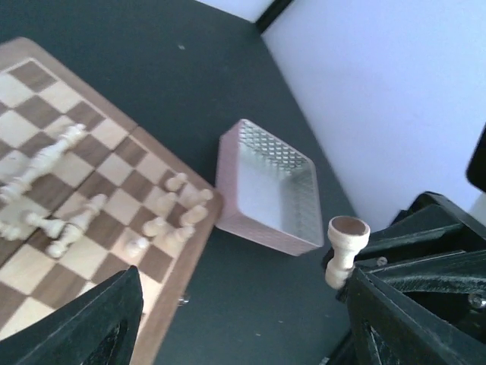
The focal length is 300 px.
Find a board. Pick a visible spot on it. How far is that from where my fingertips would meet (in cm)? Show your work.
Where the fingertips would meet: at (246, 287), depth: about 9.6 cm
Board: at (118, 163), depth: about 32.0 cm
Ahead = object depth - fingertip depth = 32.0 - 9.6 = 22.4 cm
Right of the fingertips: about -13.6 cm
Down from the fingertips: about -5.6 cm
Distance = sqrt(ahead^2 + right^2 + down^2) = sqrt(22.4^2 + (-13.6)^2 + (-5.6)^2) = 26.8 cm
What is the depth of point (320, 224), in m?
0.478
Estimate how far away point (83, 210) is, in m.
0.274
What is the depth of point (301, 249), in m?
0.458
